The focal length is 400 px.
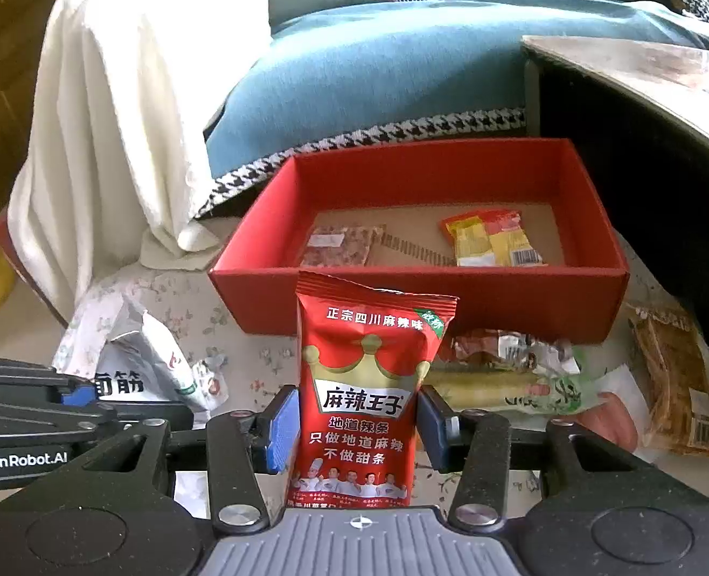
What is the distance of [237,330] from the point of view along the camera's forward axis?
33.5 cm

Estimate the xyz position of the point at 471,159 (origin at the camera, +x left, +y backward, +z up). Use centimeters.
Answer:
(-11.1, -36.1, 12.3)

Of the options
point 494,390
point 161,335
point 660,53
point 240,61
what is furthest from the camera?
point 240,61

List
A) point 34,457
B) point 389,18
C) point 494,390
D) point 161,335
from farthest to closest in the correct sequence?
1. point 389,18
2. point 494,390
3. point 161,335
4. point 34,457

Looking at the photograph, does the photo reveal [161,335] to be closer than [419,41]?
Yes

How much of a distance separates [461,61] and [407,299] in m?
0.354

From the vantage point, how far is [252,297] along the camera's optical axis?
0.291 metres

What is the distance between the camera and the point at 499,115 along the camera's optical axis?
1.347ft

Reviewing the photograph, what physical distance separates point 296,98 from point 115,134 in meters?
0.196

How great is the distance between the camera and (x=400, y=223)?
38.9cm

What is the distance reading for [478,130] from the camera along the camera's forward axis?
41.7 centimetres

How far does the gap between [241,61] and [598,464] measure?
56.1cm

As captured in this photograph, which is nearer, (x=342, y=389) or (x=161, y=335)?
(x=342, y=389)

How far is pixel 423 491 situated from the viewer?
21.2cm

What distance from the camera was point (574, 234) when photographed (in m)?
0.302

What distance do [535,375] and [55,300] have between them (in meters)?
0.606

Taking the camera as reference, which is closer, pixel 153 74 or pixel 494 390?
pixel 494 390

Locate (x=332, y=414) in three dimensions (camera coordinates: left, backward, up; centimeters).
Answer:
(0.8, -13.3, -4.3)

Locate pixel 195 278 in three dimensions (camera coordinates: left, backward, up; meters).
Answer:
(0.167, -0.402, 0.011)

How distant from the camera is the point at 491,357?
0.725 feet

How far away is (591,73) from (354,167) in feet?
0.815

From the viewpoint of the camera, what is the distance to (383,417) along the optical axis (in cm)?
13.3

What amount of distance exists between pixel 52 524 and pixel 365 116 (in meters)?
0.413
